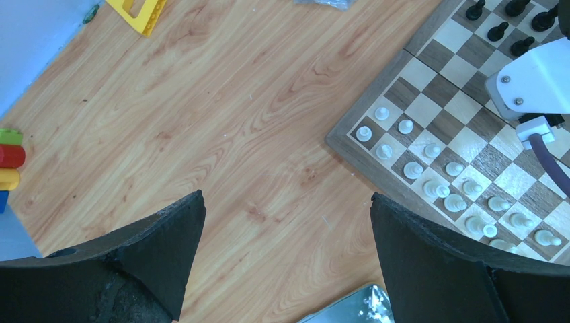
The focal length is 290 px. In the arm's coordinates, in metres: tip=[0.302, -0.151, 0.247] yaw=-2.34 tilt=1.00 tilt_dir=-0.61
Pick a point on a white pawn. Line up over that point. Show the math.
White pawn: pixel (545, 238)
Spot straight below the gripper: (331, 193)
Offset right in the picture ~ 0.223 m
Offset up in the picture ~ -0.044 m
Picture right, in the arm's axes = (cos(yaw), sin(yaw)) = (cos(-2.34), sin(-2.34)) = (-0.696, -0.718)
Picture up, in the arm's axes = (-sin(yaw), cos(yaw)) = (0.718, -0.696)
Move = offset right * picture right + offset up * picture up = 0.223 * (-0.696, -0.718) + (-0.044) * (0.718, -0.696) = (-0.187, -0.129) m
Target = tip + move = (0.302, -0.151) + (-0.187, -0.129) = (0.115, -0.280) m
Distance to move = sqrt((-0.187)**2 + (-0.129)**2) = 0.227 m
Lined up before the move (within 0.02 m)? 0.227 >= 0.02, so no
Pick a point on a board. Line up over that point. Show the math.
Board: pixel (428, 87)
Spot straight below the gripper: (331, 193)
Offset right in the picture ~ 0.114 m
Offset up in the picture ~ 0.123 m
Picture right, in the arm's axes = (cos(yaw), sin(yaw)) = (cos(-2.34), sin(-2.34)) = (-0.696, -0.718)
Picture up, in the arm's axes = (-sin(yaw), cos(yaw)) = (0.718, -0.696)
Move = offset right * picture right + offset up * picture up = 0.114 * (-0.696, -0.718) + 0.123 * (0.718, -0.696) = (0.009, -0.167) m
Target = tip + move = (0.302, -0.151) + (0.009, -0.167) = (0.311, -0.318) m
Distance to move = sqrt(0.009**2 + (-0.167)**2) = 0.167 m
Lined up before the move (within 0.02 m)? 0.167 >= 0.02, so no
